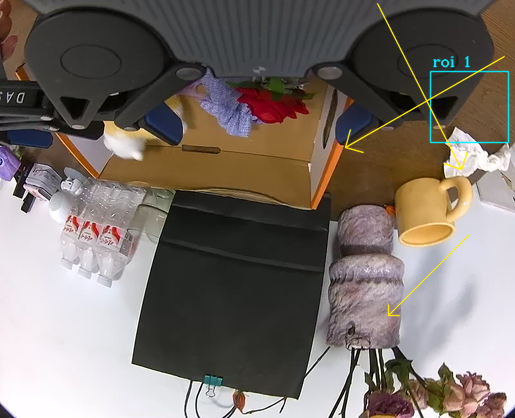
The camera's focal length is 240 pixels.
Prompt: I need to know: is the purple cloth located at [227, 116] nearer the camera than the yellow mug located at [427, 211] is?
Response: yes

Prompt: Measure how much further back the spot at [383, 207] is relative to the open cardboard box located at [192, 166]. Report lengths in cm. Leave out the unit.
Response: 7

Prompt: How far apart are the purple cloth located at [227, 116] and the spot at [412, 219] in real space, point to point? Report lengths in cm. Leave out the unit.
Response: 28

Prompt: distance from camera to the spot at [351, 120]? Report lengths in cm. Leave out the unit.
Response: 11

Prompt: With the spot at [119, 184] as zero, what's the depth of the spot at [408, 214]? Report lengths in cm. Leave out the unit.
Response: -19

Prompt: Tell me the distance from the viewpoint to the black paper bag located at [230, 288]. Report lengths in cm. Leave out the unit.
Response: 33

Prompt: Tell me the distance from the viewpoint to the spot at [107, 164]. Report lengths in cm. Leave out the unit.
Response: 33

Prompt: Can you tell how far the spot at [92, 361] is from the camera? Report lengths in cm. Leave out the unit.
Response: 33

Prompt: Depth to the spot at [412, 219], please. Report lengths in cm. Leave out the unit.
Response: 29

